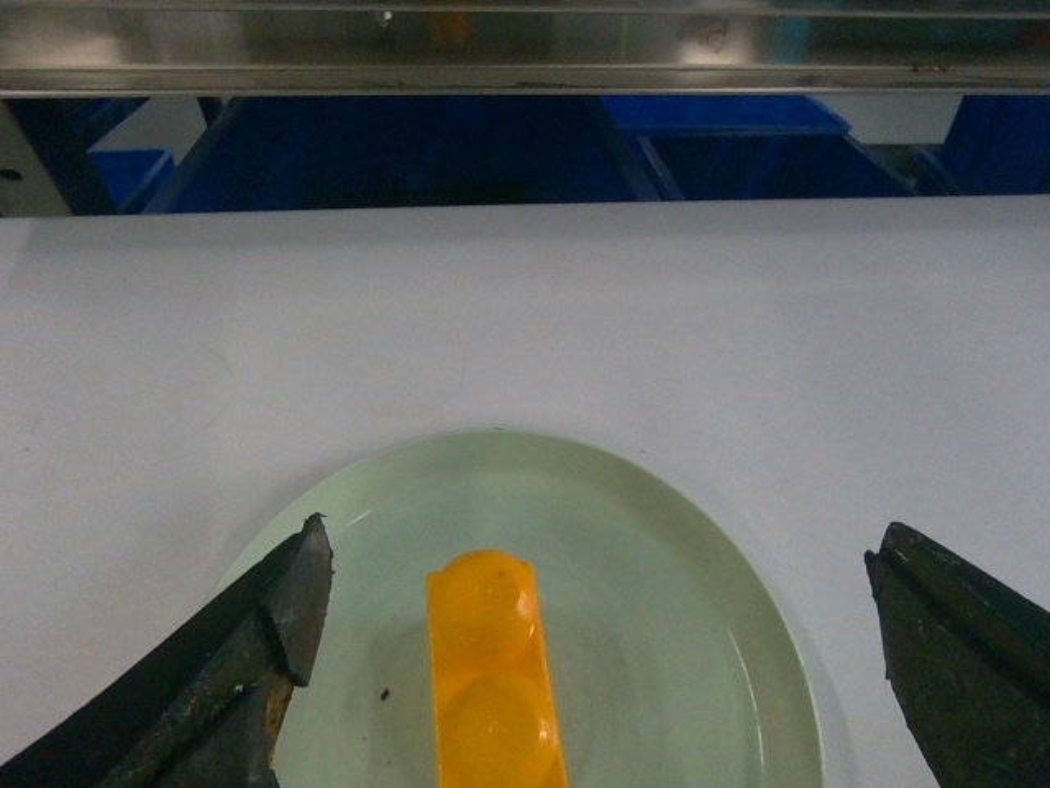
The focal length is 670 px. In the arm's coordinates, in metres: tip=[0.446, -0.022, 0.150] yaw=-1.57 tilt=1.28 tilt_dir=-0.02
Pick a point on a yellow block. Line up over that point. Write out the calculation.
Yellow block: at (493, 673)
Going straight down, the gripper lands at: (569, 723)
Offset right in the image ~ -0.018 m
Offset up in the image ~ 0.009 m
Image right, in the arm's axes = (cos(yaw), sin(yaw)) = (cos(-1.57), sin(-1.57)) = (0.001, -1.000)
Image up, in the arm's axes = (-sin(yaw), cos(yaw)) = (1.000, 0.001)
Move = offset right * image right + offset up * image up = -0.018 * (0.001, -1.000) + 0.009 * (1.000, 0.001) = (0.009, 0.018) m
Target = tip + move = (0.446, -0.022) + (0.009, 0.018) = (0.455, -0.004) m
Distance to move = sqrt(0.009**2 + 0.018**2) = 0.02012 m
Already lined up (within 0.02 m)? 0.02012 >= 0.02, so no
